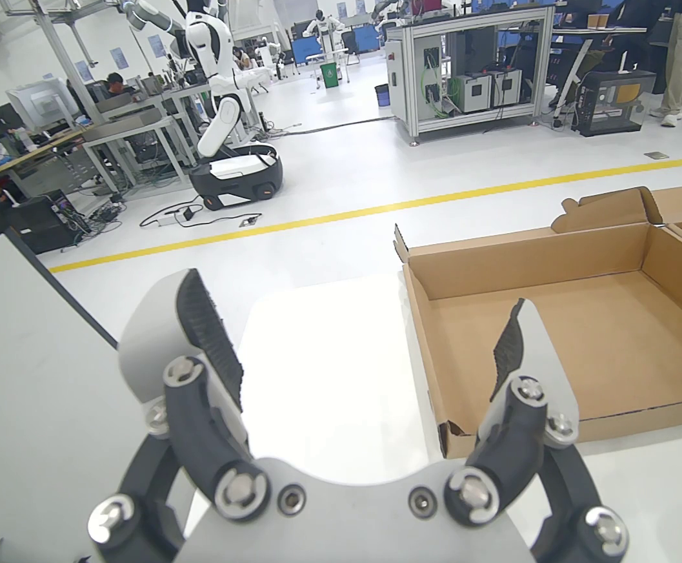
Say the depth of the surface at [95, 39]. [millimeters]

Looks like 4927 millimeters.

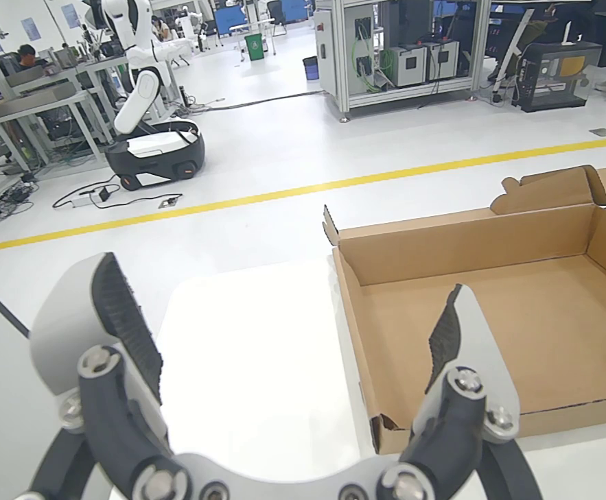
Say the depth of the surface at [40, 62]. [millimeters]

Looks like 3473 millimeters.

